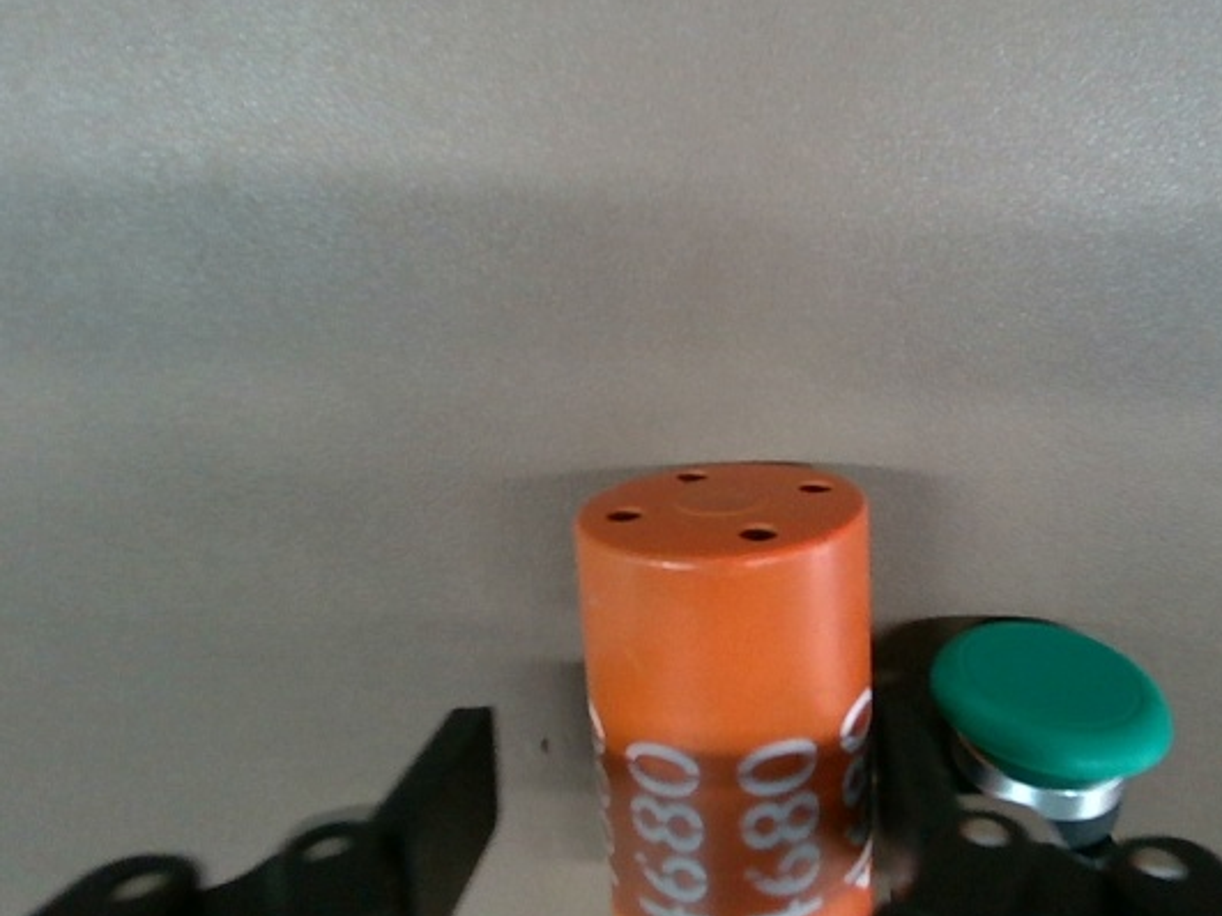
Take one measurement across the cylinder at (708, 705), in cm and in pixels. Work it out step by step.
Physical span ≈ 4.2 cm
Opposite edges: (589, 706), (870, 704)
Apparent span = sqrt((870 - 589)^2 + (706 - 704)^2) = 281 px
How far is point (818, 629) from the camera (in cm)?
12.2
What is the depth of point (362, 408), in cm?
15.8
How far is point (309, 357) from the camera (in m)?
0.16
